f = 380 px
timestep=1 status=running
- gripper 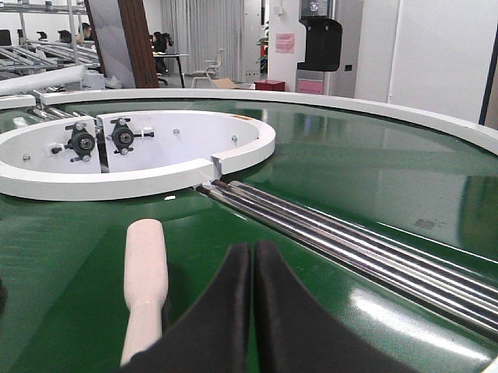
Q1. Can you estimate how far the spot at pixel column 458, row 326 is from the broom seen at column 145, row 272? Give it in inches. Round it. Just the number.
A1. 12

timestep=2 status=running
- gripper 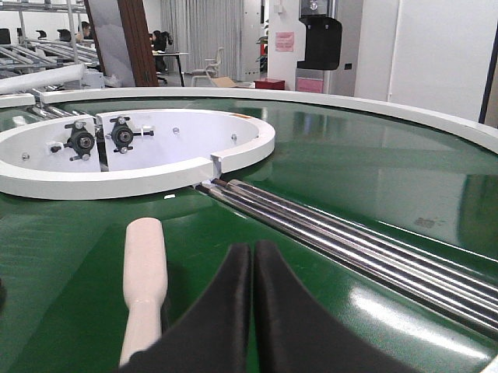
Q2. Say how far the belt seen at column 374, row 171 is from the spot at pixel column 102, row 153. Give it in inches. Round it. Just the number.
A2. 29

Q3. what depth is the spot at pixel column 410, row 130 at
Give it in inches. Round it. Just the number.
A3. 43

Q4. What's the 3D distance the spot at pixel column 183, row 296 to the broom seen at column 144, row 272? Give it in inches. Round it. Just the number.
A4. 3

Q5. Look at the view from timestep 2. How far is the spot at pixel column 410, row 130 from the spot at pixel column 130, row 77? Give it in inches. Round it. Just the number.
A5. 61

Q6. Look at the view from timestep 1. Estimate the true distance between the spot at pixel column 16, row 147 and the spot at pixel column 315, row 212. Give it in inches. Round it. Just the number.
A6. 27

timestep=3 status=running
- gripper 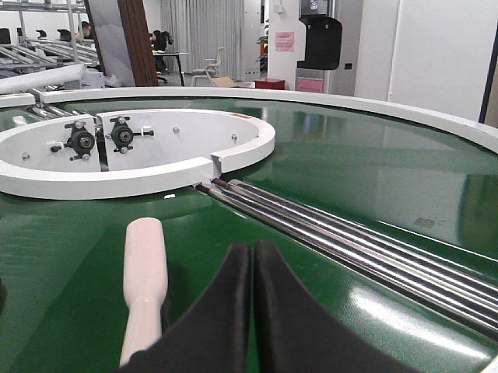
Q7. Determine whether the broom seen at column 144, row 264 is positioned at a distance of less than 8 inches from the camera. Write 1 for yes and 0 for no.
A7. 0

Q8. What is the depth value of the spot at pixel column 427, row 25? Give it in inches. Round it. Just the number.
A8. 132

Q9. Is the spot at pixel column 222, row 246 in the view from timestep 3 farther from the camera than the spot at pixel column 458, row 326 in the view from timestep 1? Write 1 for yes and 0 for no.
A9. 1

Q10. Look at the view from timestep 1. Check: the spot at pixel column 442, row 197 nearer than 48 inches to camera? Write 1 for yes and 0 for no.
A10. 1

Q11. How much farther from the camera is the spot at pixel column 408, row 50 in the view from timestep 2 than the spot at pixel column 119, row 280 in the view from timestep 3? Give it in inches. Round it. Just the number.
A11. 121

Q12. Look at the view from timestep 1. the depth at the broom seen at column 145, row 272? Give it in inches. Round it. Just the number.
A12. 13

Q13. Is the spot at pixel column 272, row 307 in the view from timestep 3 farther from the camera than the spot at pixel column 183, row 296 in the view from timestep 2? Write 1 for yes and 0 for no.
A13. 0

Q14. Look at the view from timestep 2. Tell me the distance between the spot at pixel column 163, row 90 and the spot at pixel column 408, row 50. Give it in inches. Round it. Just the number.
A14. 105

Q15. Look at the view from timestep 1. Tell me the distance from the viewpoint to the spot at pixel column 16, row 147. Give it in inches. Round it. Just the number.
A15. 34

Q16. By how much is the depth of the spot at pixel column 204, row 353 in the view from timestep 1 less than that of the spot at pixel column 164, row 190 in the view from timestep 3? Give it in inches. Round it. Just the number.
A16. 23

